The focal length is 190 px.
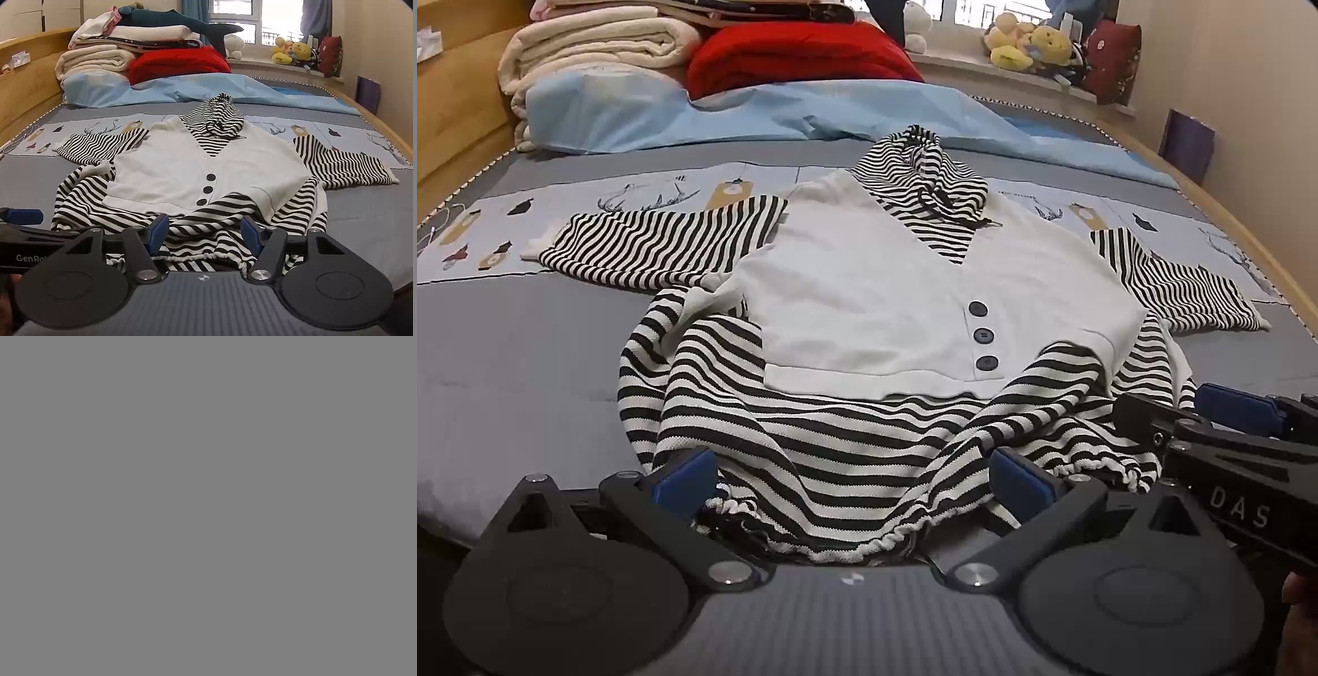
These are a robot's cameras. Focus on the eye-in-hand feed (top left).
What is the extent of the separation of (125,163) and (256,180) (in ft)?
1.068

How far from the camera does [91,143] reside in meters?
0.581

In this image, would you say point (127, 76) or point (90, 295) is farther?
point (127, 76)

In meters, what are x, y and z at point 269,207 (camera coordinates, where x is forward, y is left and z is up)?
(0.319, -0.112, -0.057)

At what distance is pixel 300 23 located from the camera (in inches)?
60.31

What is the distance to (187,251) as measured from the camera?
0.274 metres

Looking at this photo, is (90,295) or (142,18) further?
(142,18)

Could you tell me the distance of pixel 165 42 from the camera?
0.905 meters

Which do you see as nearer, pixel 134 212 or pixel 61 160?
pixel 134 212

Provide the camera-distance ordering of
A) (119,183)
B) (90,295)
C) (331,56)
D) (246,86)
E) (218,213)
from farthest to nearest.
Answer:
(331,56) > (246,86) > (119,183) > (218,213) > (90,295)

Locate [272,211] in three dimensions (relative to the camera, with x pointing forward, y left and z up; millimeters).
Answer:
(325, -120, -66)

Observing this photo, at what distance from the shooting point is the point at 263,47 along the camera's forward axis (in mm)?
1764

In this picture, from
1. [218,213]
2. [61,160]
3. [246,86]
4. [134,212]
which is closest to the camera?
[218,213]

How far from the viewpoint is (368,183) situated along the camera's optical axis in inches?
15.30

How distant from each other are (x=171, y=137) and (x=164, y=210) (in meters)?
0.313

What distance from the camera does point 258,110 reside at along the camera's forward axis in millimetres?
784

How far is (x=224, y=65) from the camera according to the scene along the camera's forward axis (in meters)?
0.936

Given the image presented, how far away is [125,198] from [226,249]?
235 millimetres

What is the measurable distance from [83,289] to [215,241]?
25.3cm

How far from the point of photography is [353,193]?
0.375 metres

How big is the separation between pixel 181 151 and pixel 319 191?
366mm

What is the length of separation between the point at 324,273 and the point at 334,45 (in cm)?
174.3

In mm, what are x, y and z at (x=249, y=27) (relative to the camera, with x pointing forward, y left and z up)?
(1766, -528, 1757)
